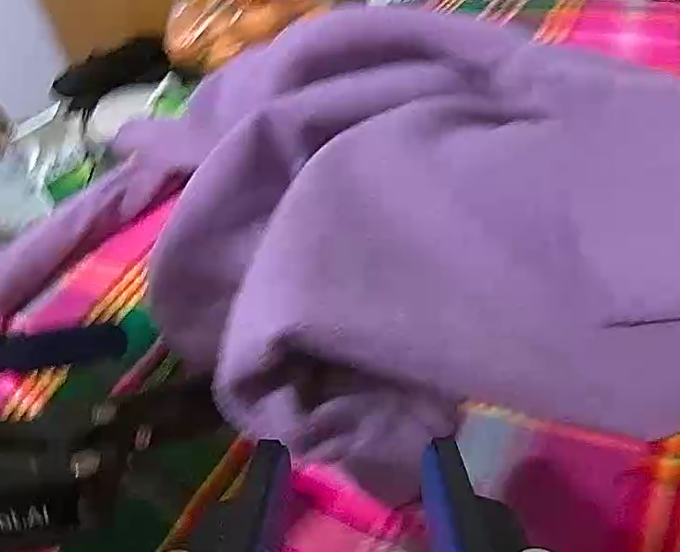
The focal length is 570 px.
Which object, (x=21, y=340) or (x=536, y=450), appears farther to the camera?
(x=21, y=340)

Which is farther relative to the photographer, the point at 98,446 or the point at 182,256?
the point at 182,256

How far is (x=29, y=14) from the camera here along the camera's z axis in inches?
56.43

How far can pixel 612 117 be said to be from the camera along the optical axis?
0.649 feet

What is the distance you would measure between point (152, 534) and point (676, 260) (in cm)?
20.6

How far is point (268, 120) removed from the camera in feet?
0.854

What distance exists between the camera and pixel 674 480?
0.134m

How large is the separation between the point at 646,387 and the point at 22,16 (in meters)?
1.853

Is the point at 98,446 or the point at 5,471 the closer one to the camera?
the point at 5,471

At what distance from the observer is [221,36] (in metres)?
0.840

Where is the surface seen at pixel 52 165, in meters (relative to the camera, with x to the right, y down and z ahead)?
(-0.427, -0.167, 0.758)

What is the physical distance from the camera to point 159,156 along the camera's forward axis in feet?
1.142

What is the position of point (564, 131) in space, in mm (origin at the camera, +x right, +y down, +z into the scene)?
(83, -55, 196)

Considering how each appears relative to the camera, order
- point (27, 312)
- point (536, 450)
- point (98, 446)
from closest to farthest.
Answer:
point (98, 446)
point (536, 450)
point (27, 312)

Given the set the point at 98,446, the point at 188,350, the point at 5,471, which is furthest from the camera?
the point at 188,350

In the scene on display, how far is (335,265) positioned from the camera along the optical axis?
0.505 ft

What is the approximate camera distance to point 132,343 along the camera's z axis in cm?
25.7

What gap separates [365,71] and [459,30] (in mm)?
51

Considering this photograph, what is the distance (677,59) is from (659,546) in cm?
35.5

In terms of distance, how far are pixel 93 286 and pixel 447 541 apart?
280mm

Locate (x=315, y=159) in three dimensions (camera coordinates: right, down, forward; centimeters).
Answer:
(-0.9, -4.1, 19.8)

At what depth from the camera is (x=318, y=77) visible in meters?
0.276

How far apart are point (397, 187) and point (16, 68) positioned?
1724mm
